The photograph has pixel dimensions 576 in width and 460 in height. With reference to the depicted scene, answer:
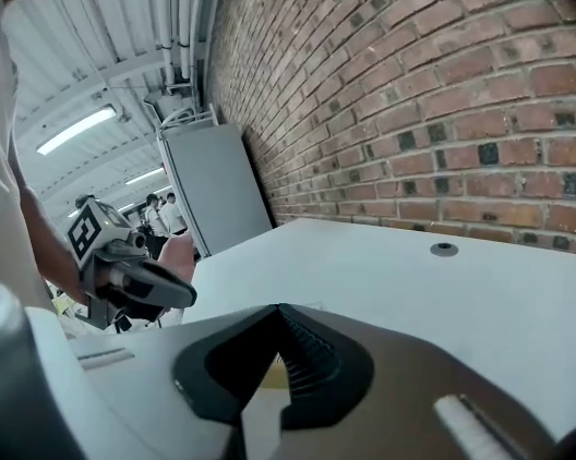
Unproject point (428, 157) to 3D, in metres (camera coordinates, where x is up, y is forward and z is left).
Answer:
(0.163, 0.296, -0.325)

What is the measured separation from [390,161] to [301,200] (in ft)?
1.689

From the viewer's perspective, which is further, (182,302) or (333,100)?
(333,100)

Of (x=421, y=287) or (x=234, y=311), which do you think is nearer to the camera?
(x=421, y=287)

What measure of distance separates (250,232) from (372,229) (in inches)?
33.80

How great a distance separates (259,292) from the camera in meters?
0.371

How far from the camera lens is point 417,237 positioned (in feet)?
1.159

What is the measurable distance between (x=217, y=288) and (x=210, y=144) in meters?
0.961

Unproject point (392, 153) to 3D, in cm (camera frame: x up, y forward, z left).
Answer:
(19.9, 36.9, -27.6)

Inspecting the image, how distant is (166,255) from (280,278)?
112.8 centimetres

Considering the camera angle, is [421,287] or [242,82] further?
[242,82]

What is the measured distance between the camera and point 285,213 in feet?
3.629

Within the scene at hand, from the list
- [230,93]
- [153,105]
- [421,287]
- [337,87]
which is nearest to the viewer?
[421,287]

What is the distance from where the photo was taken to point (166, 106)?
1606 millimetres

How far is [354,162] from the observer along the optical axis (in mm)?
488

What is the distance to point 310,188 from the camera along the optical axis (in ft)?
2.458

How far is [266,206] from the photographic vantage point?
4.395 feet

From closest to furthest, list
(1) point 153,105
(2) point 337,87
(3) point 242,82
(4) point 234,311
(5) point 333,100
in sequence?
(4) point 234,311 → (2) point 337,87 → (5) point 333,100 → (3) point 242,82 → (1) point 153,105

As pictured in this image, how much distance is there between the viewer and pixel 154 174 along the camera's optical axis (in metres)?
3.135

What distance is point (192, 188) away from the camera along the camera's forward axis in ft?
3.084

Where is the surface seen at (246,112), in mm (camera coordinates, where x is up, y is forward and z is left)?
(813, 968, 286)

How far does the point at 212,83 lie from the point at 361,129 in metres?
1.900

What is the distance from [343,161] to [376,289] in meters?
0.429
